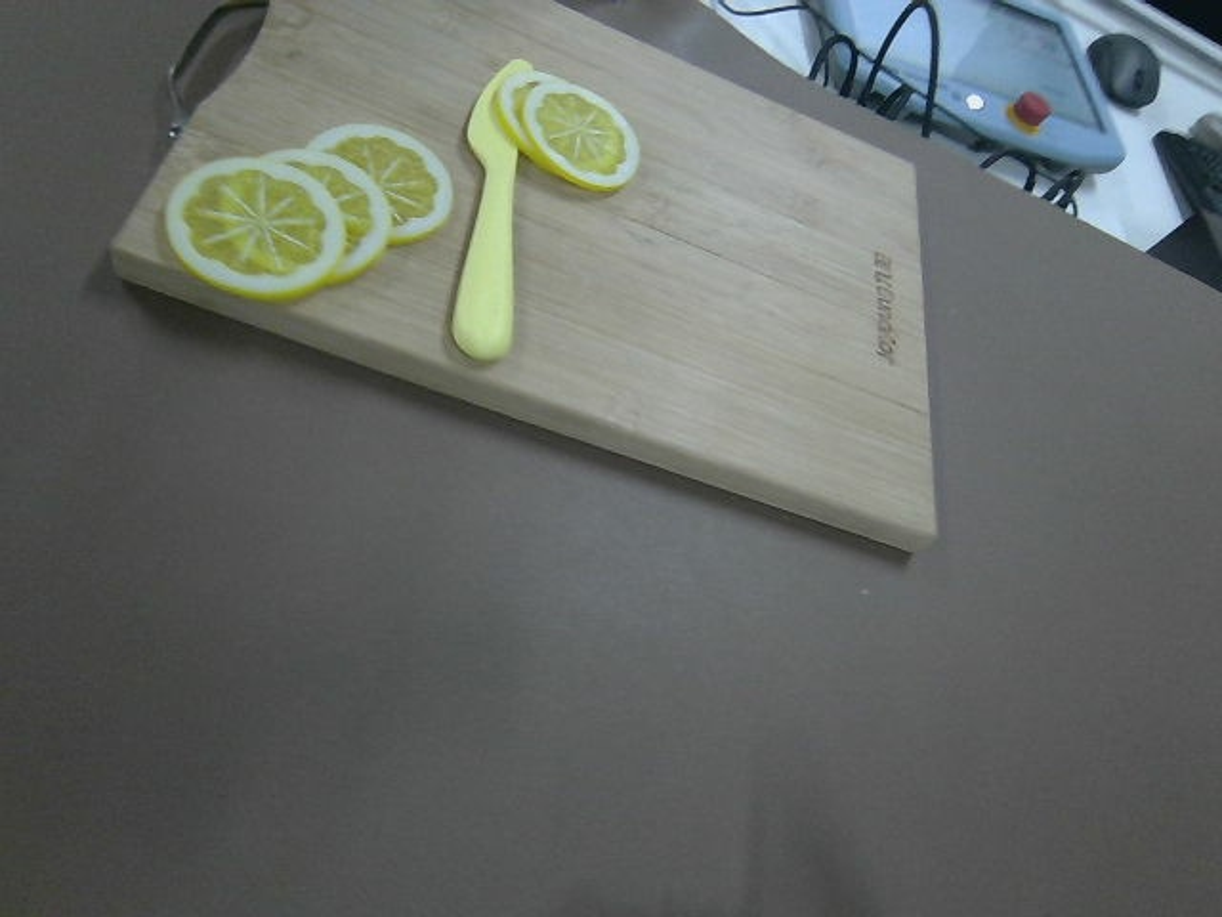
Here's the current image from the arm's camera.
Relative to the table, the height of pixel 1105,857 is 0.0 inches.
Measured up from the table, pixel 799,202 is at 0.6 inches.
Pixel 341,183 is 1.0 inches above the table.
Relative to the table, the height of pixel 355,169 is 1.0 inches.
